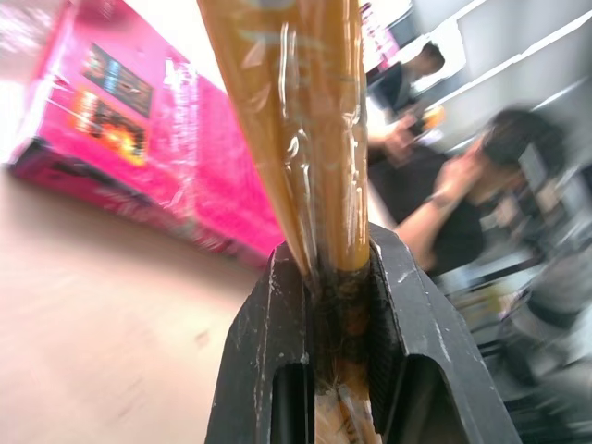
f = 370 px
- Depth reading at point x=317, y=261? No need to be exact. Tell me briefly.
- Its depth is about 7 cm.
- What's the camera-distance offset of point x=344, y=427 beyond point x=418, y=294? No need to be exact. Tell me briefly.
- Estimated 2 cm.
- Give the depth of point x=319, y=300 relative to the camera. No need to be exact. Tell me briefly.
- That's 7 cm.
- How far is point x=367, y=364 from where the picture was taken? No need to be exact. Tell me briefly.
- That's 7 cm.
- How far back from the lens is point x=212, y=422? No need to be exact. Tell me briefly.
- Approximately 5 cm.
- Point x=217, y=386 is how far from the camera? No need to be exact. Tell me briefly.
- I'd estimate 6 cm.
